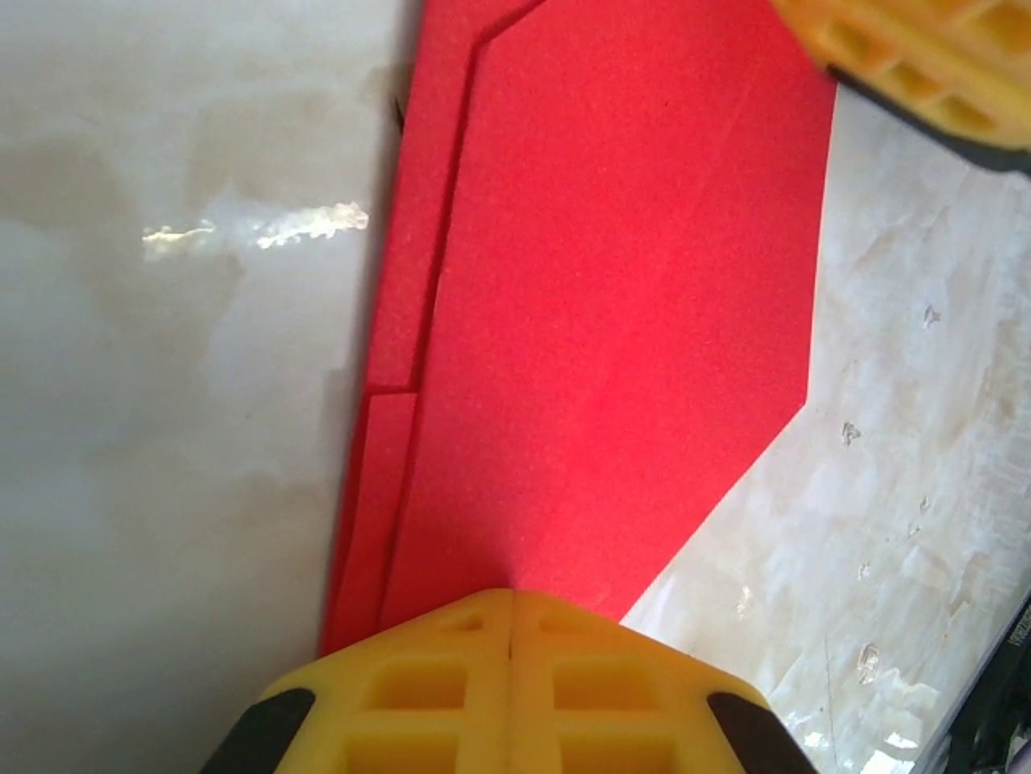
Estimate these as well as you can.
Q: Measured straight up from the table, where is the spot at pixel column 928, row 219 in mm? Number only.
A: 0
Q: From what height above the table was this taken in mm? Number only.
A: 65
